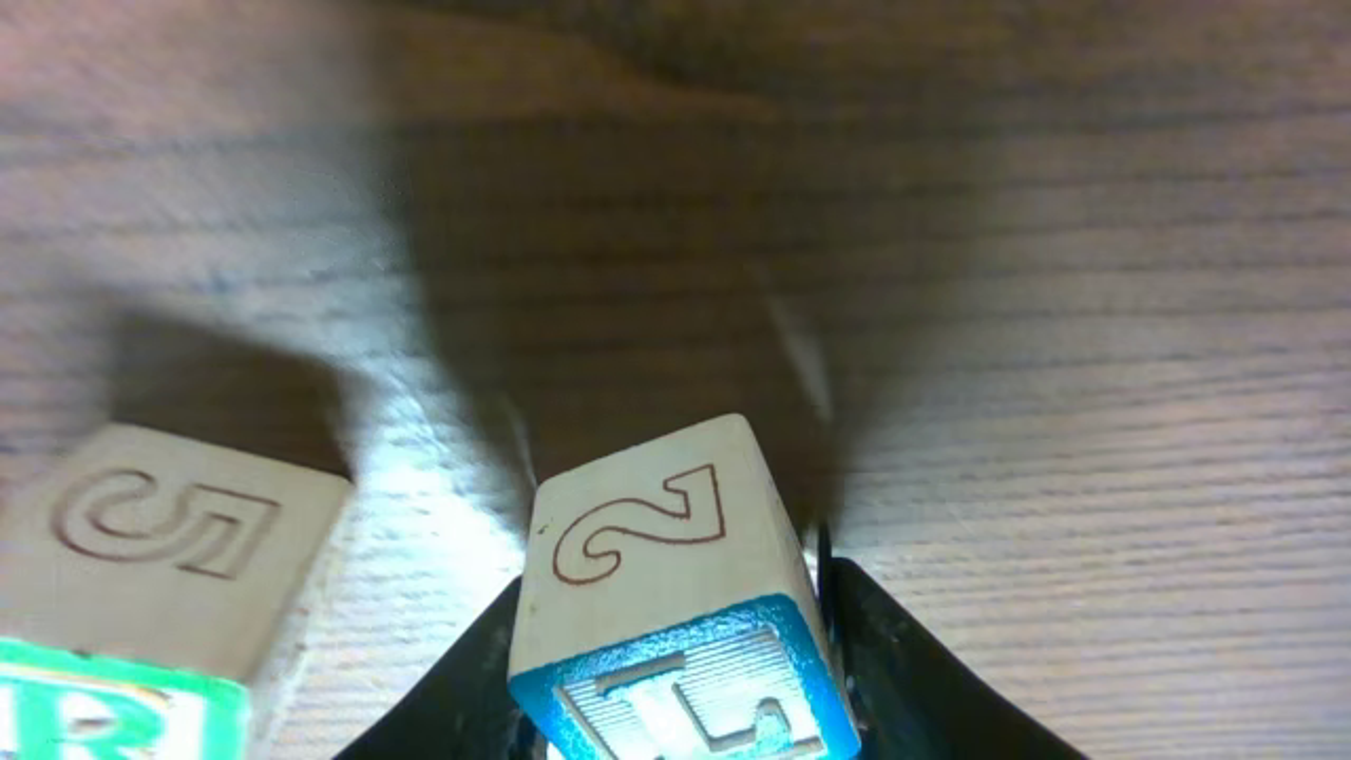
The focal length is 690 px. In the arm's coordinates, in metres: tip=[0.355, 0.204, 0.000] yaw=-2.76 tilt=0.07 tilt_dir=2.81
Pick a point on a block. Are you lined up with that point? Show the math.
Block: at (668, 636)
Going straight down, the gripper lands at: (667, 628)
Gap right in the image: about -0.001 m
Gap up in the image: about 0.020 m
Image right, in the arm's axes = (cos(yaw), sin(yaw)) = (cos(-2.76), sin(-2.76)) = (-0.928, -0.372)
Image up, in the arm's axes = (-sin(yaw), cos(yaw)) = (0.372, -0.928)
Move = gap right * image right + gap up * image up = -0.001 * (-0.928, -0.372) + 0.020 * (0.372, -0.928) = (0.008, -0.018) m
New position = tip + move = (0.355, 0.204) + (0.008, -0.018) = (0.363, 0.186) m
Distance to move = sqrt(0.008^2 + (-0.018)^2) = 0.01970 m
Lined up (within 0.02 m)? 0.01970 < 0.02, so yes
